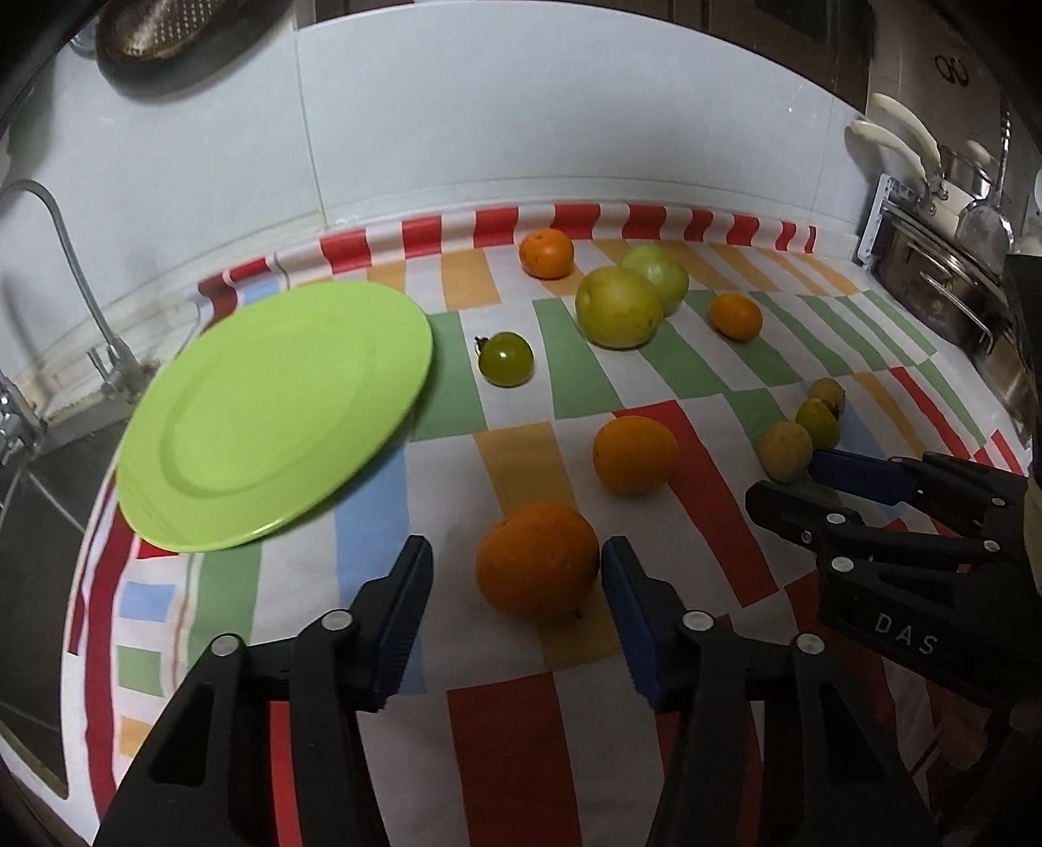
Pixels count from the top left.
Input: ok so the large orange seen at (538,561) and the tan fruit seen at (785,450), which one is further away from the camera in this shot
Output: The tan fruit is deeper.
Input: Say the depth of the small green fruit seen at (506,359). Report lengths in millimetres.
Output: The camera is 195 millimetres from the small green fruit seen at (506,359).
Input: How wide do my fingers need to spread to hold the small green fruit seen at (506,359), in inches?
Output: I'd estimate 1 inch.
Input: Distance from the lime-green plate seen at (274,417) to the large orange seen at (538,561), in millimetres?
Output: Around 169 millimetres.
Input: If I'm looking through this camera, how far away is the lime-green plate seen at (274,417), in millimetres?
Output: It's roughly 193 millimetres from the lens.
